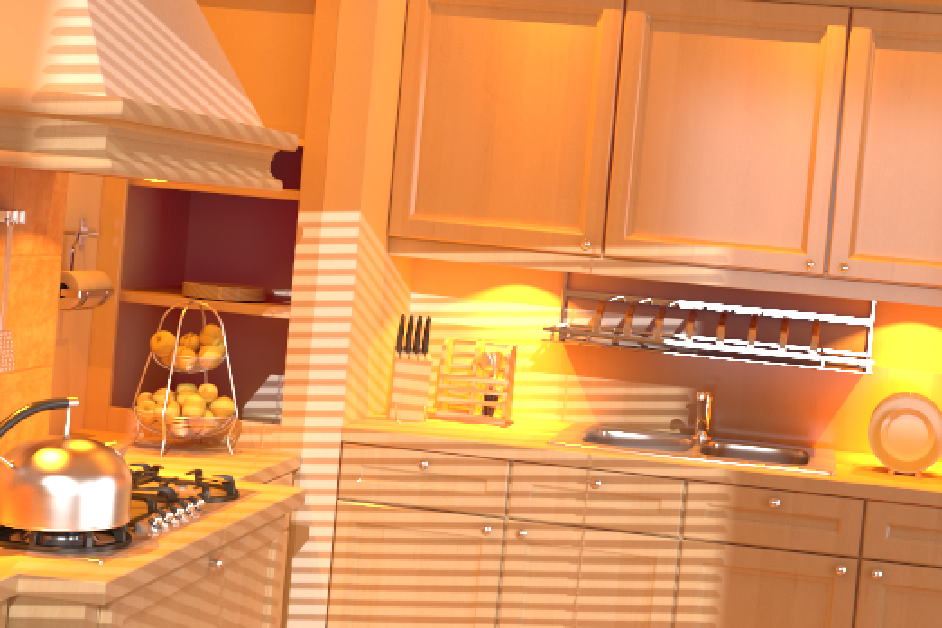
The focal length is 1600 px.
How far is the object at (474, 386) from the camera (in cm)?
452.4
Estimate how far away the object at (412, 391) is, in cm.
438.5
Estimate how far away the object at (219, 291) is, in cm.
433.6
